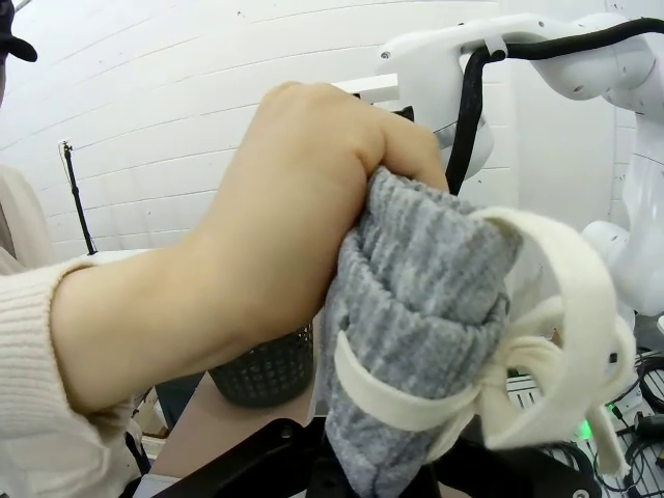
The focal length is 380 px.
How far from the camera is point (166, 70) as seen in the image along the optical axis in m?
1.533

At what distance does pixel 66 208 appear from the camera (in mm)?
1898

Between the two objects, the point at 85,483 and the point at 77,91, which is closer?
the point at 85,483

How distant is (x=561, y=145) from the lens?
1402mm

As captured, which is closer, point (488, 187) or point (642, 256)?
point (642, 256)

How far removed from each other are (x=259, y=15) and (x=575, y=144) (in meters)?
1.525

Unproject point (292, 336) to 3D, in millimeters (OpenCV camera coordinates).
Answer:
(-61, 134, 595)

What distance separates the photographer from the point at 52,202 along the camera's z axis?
1901mm

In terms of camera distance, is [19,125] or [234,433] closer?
[234,433]

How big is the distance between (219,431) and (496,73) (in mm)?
1590

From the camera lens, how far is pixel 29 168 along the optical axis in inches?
71.75

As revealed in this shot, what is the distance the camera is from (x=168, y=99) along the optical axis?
1.586m

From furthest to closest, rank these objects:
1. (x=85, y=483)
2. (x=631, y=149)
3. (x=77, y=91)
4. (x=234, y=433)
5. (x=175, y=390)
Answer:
(x=77, y=91), (x=631, y=149), (x=175, y=390), (x=234, y=433), (x=85, y=483)

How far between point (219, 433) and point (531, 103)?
1.629 metres

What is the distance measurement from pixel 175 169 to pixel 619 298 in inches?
71.39

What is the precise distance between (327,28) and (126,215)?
1.416 metres

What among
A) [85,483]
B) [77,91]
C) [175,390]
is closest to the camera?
[85,483]

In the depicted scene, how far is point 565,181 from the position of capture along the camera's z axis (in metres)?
1.454

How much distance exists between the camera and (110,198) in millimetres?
1829

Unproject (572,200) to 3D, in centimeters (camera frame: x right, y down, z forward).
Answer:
(112.8, -24.6, 147.9)

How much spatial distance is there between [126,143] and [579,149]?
7.277ft

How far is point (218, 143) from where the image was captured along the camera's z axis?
5.371 ft

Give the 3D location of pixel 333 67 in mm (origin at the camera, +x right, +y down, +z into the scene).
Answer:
(16, -793, 1466)
